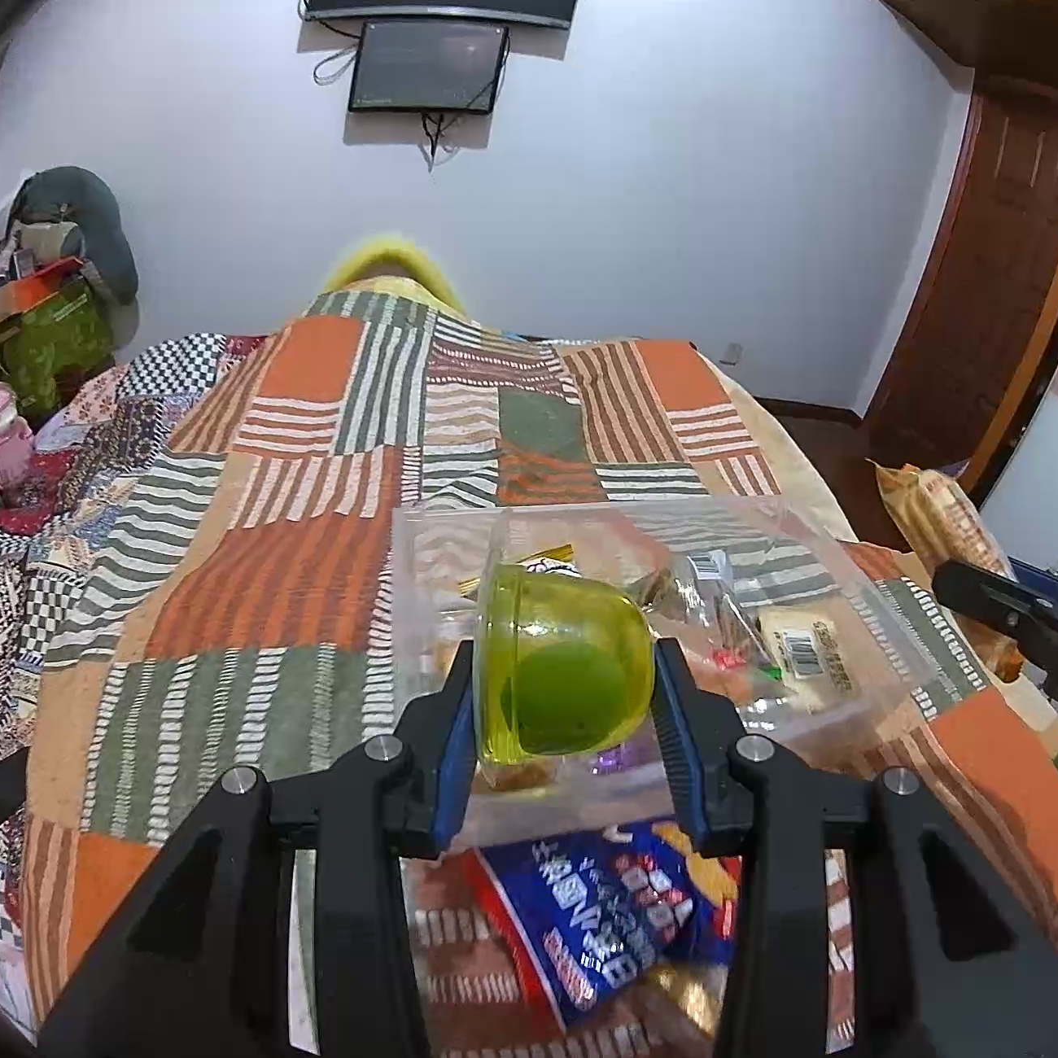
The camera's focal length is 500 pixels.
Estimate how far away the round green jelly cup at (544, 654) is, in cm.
10.8
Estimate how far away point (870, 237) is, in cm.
155.3
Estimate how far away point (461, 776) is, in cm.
8.0
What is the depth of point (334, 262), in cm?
120.8
